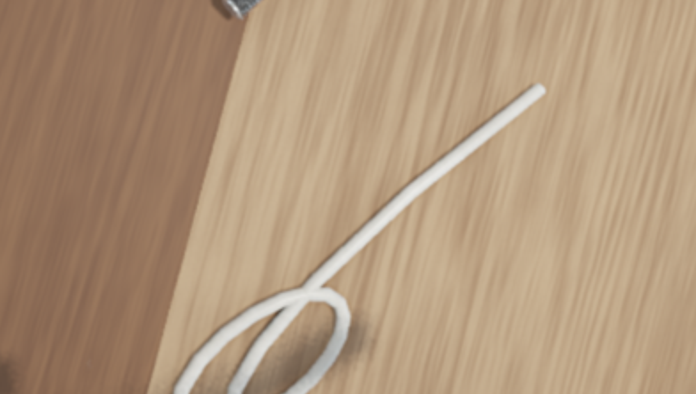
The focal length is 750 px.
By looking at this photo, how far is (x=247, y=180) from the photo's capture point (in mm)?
211

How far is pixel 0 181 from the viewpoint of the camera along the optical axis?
0.188m

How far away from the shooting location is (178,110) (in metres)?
0.201

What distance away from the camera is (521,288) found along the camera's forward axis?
25.0 cm

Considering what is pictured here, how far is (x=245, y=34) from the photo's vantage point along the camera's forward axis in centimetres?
20.4

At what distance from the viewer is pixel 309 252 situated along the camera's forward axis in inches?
8.70

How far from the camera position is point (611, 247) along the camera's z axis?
0.854 feet

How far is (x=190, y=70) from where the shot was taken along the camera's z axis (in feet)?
0.656

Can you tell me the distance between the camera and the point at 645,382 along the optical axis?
0.901 feet
